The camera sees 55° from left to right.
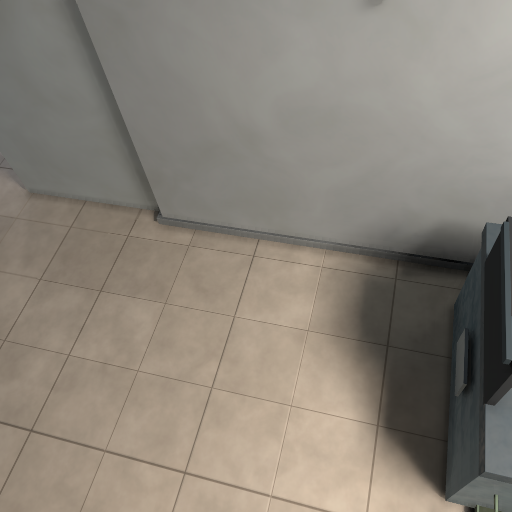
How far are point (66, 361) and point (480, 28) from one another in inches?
76.76

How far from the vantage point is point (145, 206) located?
8.378 feet

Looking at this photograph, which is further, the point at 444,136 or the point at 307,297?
the point at 307,297

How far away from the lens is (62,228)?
2559mm

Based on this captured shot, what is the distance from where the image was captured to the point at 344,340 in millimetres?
2047

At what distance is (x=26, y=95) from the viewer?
2.095 meters

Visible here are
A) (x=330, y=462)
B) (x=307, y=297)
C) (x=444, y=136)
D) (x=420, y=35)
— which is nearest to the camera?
(x=420, y=35)

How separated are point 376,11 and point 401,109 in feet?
1.116

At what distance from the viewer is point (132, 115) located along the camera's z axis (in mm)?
1932

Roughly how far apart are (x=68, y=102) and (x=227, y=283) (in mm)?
1033

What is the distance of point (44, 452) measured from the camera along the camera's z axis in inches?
75.09

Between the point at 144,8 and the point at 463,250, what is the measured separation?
1.542 meters

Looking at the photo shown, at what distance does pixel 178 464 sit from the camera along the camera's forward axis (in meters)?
1.832

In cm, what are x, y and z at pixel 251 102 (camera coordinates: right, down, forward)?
(-1.6, -54.0, 172.7)

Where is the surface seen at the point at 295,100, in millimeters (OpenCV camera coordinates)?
(134, -529, 1671)

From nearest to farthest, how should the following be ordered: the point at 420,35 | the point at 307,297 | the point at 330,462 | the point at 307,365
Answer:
the point at 420,35 → the point at 330,462 → the point at 307,365 → the point at 307,297

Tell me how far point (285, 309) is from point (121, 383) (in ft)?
2.485

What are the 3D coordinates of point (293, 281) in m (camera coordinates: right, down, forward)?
(0.171, 0.116, 2.235)

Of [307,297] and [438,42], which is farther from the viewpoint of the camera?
[307,297]

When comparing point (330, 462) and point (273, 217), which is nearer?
point (330, 462)

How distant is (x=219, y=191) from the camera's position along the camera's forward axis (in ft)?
7.162

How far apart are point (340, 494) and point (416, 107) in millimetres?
1337

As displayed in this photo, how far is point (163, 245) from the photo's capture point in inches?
95.59
